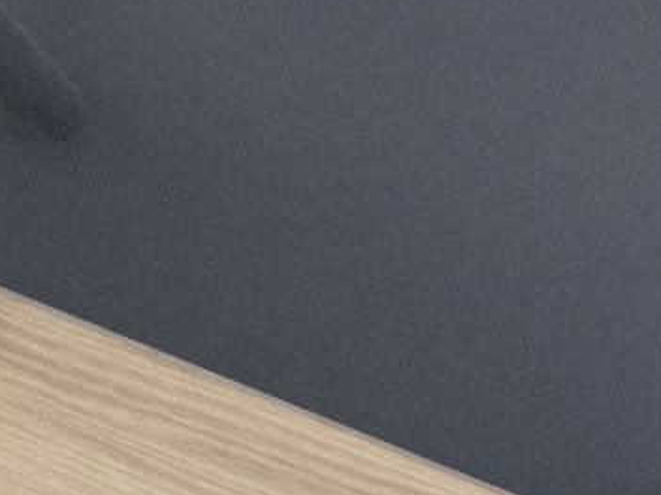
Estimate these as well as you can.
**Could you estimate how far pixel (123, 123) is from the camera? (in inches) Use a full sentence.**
In camera coordinates, pixel (123, 123) has a depth of 41.2 inches.

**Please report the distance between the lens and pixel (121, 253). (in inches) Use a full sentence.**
Pixel (121, 253) lies at roughly 40.5 inches from the camera.

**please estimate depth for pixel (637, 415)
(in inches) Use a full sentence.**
From where the picture was taken, pixel (637, 415) is about 41.8 inches away.

